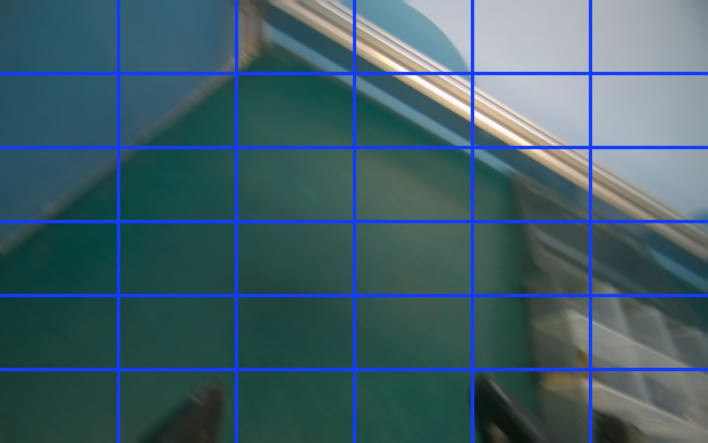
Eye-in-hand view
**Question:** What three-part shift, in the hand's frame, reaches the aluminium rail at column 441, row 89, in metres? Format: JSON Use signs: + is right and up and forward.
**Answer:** {"right_m": 0.128, "up_m": 0.095, "forward_m": 0.330}

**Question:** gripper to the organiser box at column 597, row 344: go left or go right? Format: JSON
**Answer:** {"answer": "right"}

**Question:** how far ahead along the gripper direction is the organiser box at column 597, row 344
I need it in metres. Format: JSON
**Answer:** {"answer_m": 0.121}

